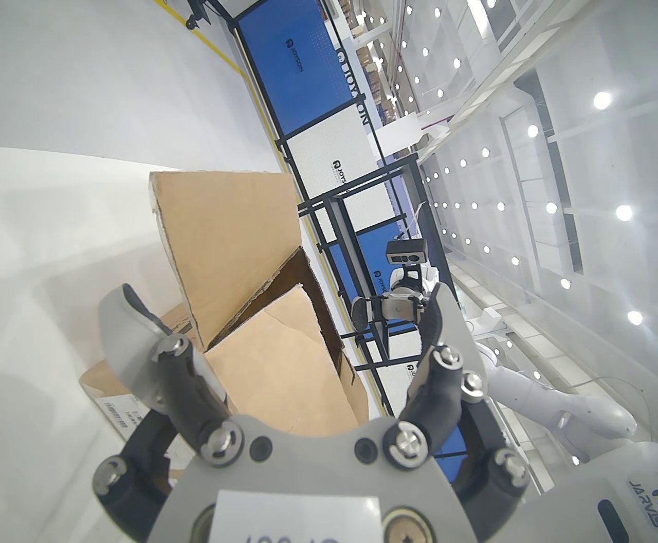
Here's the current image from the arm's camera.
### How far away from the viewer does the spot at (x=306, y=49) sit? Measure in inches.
Depth: 104.6 inches.

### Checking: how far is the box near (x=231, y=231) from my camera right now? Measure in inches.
Close to 8.4 inches.

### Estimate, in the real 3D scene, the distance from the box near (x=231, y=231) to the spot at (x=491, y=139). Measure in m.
6.141 metres

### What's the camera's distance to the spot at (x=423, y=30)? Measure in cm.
Approximately 426.8 centimetres.

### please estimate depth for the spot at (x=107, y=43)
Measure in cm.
Roughly 110.4 centimetres from the viewpoint.

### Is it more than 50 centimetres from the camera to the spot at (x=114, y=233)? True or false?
False

